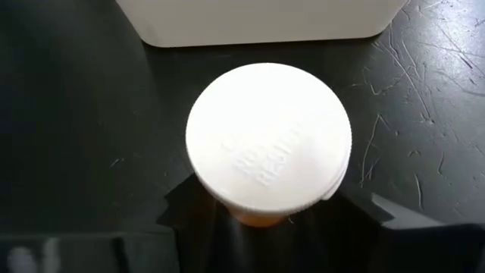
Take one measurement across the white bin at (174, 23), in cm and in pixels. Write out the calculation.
Actual size ≈ 15.7 cm
Edges: (131, 23), (389, 23)
Size in pixels = 389 − 131 = 258 px
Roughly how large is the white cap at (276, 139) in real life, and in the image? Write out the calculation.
Actual size ≈ 4.6 cm
Edges: (189, 118), (348, 158)
Size in pixels = √((348 − 189)² + (158 − 118)²) = 164 px
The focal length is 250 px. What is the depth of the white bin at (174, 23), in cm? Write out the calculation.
Distance from the camera = focal length × actual size ÷ size in pixels = 250 × 15.7 ÷ 258 = 15.2 cm
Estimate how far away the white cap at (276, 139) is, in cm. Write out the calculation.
Distance from the camera = focal length × actual size ÷ size in pixels = 250 × 4.6 ÷ 164 = 7.0 cm
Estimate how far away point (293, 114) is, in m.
0.07
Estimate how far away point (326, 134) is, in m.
0.07
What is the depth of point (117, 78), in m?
0.16
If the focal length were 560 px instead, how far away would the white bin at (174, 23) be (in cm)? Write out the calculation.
Distance from the camera = focal length × actual size ÷ size in pixels = 560 × 15.7 ÷ 258 = 34.1 cm
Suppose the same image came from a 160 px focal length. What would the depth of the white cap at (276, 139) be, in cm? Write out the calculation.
Distance from the camera = focal length × actual size ÷ size in pixels = 160 × 4.6 ÷ 164 = 4.5 cm
